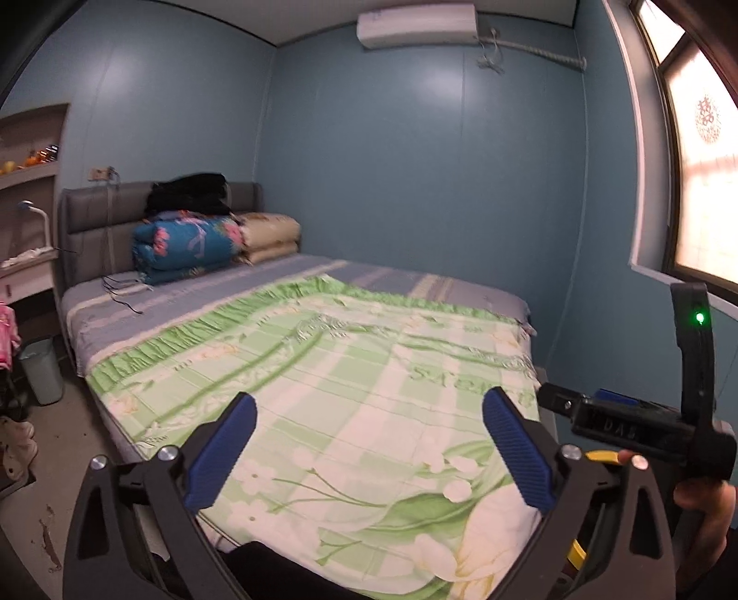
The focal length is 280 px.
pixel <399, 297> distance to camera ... 1.21 m
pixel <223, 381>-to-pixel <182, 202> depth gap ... 0.68 m
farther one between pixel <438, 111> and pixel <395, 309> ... pixel <438, 111>
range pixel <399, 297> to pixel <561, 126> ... 1.60 m
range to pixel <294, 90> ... 1.93 m
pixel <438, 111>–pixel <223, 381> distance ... 1.99 m
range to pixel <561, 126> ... 1.21 m
